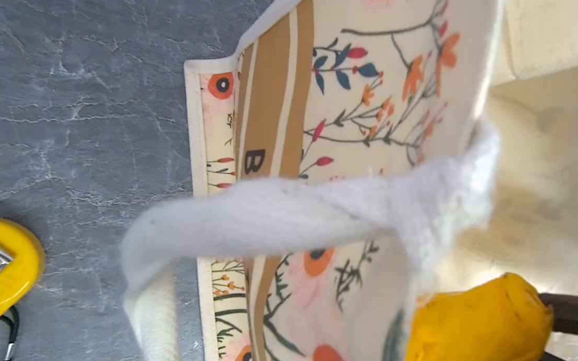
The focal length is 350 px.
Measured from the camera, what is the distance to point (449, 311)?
136 mm

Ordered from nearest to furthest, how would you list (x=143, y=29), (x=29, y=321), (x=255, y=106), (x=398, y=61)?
(x=398, y=61), (x=255, y=106), (x=29, y=321), (x=143, y=29)

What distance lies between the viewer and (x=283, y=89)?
0.19m

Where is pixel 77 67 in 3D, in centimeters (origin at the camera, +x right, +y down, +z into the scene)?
(-15.2, -7.8, 31.2)

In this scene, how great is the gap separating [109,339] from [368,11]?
0.977 feet

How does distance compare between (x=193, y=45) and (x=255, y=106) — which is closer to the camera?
(x=255, y=106)

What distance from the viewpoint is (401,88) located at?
0.11 m

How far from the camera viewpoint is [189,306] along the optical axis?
320mm

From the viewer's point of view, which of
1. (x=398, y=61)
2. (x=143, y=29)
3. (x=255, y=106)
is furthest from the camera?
(x=143, y=29)

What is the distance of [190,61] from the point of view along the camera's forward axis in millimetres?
331

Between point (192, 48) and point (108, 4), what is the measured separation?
0.06 meters

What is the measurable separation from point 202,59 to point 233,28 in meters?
0.04

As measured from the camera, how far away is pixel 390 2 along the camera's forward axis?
0.11m

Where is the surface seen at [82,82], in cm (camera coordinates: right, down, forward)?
(-15.0, -6.9, 31.2)

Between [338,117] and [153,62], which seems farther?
[153,62]

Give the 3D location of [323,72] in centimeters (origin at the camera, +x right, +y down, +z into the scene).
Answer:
(1.6, -4.2, 15.1)

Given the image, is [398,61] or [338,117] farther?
[338,117]

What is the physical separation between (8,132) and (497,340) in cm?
33.6

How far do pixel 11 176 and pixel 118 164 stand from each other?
0.205ft

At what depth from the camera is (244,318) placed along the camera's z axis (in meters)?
0.32

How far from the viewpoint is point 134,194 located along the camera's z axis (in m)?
0.32

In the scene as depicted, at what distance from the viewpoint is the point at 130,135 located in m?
0.32

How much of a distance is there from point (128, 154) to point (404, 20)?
265mm
